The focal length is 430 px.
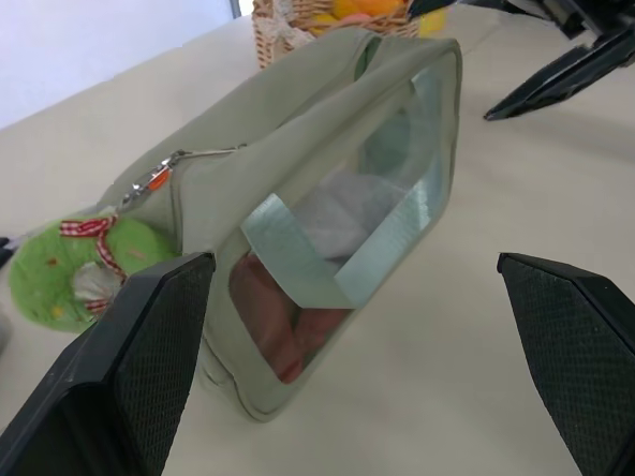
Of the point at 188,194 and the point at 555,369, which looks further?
the point at 188,194

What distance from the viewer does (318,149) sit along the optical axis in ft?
0.666

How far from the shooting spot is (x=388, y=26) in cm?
42.2

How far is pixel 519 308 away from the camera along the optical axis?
9.4 centimetres

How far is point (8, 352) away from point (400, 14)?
0.456 metres

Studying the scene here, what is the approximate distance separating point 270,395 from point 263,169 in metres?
0.128

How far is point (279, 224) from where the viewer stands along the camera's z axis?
0.613 feet

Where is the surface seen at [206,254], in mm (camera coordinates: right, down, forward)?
(-27, 4, 104)

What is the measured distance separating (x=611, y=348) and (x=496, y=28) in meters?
0.668

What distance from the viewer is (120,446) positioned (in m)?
0.063

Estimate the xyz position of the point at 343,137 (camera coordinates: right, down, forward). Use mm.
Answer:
(13, -51, 215)

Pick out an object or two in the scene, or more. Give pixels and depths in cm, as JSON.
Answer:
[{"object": "keychain", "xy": [57, 271], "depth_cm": 17.6}]

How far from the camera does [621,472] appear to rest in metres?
0.062

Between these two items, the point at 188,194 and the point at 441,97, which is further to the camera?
the point at 441,97

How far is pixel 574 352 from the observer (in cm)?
7.3

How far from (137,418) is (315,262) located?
0.472 ft

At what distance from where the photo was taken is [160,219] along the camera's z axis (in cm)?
18.0

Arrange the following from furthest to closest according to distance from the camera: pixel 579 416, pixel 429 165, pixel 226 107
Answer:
pixel 429 165 → pixel 226 107 → pixel 579 416
